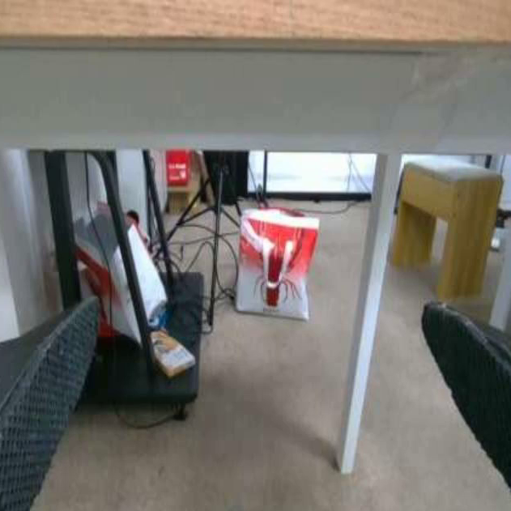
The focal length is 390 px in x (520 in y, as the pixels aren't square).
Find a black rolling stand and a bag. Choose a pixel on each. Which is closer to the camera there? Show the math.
Black rolling stand: pixel (123, 375), depth ≈ 112.8 cm
Bag: pixel (277, 236), depth ≈ 147.6 cm
Depths: 112.8 < 147.6
Closer to the camera: black rolling stand
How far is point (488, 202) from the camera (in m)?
1.66
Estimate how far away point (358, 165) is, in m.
2.87
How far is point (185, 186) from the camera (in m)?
2.55
